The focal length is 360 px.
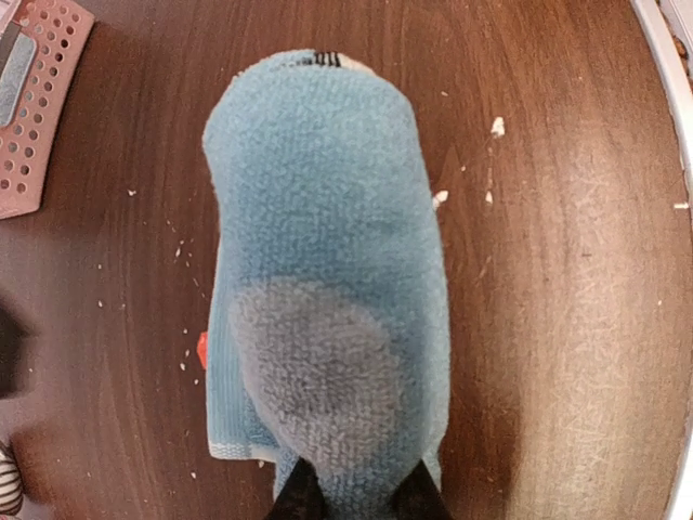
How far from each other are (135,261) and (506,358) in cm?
17.3

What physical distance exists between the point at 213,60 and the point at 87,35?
0.697 ft

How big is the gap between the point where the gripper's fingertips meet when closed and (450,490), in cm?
4.0

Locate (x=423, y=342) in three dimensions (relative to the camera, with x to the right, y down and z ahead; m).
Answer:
(0.013, 0.014, 0.070)

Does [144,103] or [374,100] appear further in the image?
[144,103]

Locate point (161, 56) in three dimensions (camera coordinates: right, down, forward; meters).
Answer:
(-0.118, -0.131, 0.174)

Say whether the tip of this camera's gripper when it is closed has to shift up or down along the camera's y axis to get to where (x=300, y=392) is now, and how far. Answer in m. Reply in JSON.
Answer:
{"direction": "up", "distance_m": 0.030}

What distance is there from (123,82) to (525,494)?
0.305 m

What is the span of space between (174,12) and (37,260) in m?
0.215

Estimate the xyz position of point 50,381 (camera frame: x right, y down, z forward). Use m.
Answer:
(-0.231, 0.084, 0.200)

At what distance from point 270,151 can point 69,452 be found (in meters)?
0.279

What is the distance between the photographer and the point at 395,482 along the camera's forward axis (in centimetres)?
6.7

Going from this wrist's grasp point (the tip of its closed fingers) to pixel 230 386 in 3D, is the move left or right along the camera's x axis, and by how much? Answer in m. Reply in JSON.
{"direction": "left", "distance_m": 0.043}

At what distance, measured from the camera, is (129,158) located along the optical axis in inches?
6.83

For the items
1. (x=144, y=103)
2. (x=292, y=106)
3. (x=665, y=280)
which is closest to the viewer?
(x=292, y=106)

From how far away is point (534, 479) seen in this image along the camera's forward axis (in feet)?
0.317

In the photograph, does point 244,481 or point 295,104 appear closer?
point 295,104

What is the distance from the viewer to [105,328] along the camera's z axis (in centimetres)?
17.1

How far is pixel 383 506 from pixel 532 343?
66mm

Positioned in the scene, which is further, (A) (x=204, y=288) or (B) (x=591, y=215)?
(A) (x=204, y=288)

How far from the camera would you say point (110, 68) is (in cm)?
19.8

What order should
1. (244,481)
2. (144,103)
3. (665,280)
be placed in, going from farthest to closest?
(144,103)
(244,481)
(665,280)

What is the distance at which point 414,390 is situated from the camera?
0.068 metres

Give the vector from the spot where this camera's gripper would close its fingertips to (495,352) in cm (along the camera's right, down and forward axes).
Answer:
(4.2, -2.8, 1.2)

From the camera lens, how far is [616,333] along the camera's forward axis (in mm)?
92

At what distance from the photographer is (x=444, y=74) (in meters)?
0.116

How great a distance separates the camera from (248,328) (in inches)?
2.70
